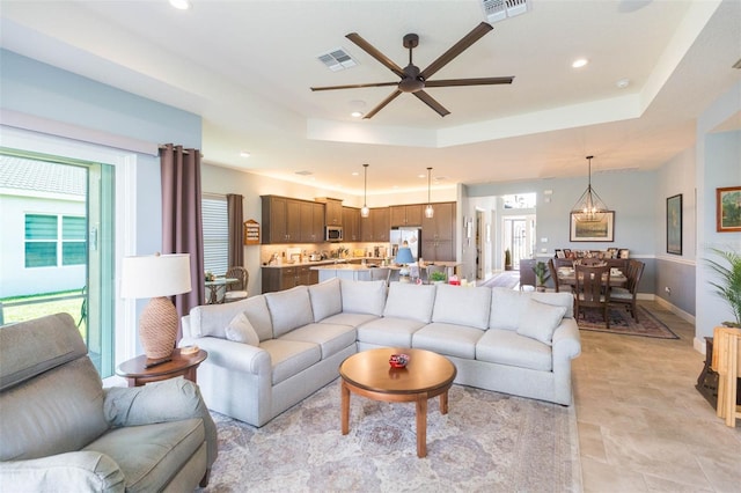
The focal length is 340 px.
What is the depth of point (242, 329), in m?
2.81
